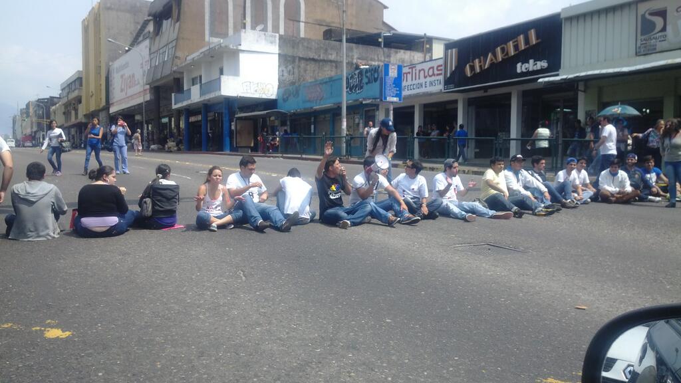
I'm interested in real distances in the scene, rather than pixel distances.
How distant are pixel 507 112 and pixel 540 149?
8.13m

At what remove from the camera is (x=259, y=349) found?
4133 mm

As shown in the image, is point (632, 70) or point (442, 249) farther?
point (632, 70)

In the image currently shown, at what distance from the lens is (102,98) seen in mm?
74250

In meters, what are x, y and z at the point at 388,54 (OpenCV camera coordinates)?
(3.62, -10.40, 45.06)

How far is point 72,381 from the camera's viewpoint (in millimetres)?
3555

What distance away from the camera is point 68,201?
11.9 m

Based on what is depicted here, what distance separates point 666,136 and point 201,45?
143 feet

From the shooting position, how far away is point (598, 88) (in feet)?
67.9

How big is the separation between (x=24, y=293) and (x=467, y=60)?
22994mm

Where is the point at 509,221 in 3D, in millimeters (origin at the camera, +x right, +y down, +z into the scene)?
(2934, 513, 10266)

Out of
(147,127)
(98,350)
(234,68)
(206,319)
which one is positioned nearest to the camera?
(98,350)

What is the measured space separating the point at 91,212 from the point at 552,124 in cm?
2002

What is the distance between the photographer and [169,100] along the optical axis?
190 feet

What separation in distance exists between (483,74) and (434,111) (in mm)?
5751

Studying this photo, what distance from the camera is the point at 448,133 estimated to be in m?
28.1

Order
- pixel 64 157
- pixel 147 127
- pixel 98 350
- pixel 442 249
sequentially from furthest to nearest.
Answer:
1. pixel 147 127
2. pixel 64 157
3. pixel 442 249
4. pixel 98 350

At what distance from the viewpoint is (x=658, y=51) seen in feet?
59.9

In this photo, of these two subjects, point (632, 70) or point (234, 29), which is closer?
point (632, 70)

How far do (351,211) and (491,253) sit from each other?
2628 millimetres

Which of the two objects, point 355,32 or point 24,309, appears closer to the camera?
point 24,309

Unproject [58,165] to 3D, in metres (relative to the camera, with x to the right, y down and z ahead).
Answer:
(-8.00, -0.73, 16.83)

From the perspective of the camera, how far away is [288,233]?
28.3 ft
